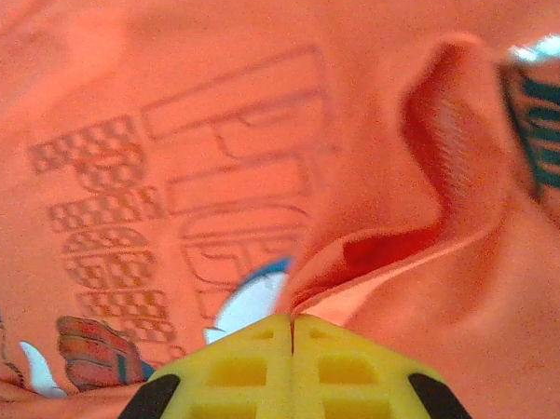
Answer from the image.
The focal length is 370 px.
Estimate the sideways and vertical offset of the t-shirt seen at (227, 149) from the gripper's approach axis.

Move 2.5 cm to the left and 2.5 cm up.

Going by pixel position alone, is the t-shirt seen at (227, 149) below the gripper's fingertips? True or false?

False.

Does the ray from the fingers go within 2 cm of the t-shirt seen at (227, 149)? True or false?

False.

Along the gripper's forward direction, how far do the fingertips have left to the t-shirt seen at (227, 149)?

I'd say 7.1 cm.

